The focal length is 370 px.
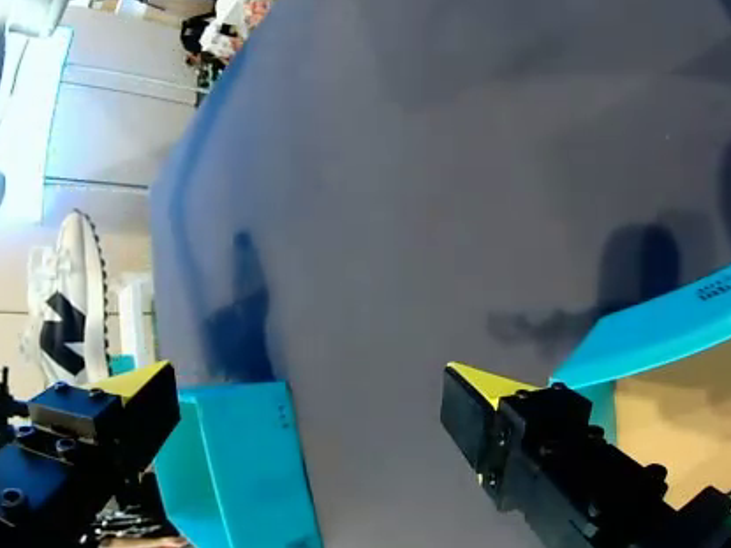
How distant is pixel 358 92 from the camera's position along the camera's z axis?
16.05 inches

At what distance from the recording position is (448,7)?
0.31 m

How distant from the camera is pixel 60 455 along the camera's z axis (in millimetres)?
49

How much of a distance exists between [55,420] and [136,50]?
318.5cm

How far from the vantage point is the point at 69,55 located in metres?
1.71

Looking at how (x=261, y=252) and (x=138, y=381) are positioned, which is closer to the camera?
(x=138, y=381)

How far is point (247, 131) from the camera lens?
59.3 cm

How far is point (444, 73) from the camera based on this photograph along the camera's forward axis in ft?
1.07

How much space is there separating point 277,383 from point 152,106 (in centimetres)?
257.9

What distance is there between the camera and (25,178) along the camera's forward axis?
47.68 inches

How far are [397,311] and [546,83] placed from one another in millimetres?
260

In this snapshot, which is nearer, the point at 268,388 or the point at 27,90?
the point at 268,388

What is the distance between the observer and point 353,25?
0.41m

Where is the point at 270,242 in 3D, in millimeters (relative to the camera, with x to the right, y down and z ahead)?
(-141, -46, 540)

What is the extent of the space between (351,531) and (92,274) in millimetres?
468

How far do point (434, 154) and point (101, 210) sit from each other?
2290mm

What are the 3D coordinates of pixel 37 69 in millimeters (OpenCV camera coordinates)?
(-1583, -969, 1077)

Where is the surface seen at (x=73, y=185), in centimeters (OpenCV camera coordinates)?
(-177.1, -49.6, 171.2)

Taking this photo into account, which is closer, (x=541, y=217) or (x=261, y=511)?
(x=541, y=217)

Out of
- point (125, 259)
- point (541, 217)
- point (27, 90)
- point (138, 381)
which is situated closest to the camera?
point (138, 381)

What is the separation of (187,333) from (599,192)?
2.764 feet

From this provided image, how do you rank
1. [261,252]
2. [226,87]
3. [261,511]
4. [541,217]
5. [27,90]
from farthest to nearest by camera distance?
[27,90] > [226,87] > [261,252] > [261,511] > [541,217]

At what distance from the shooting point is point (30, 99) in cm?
110.6
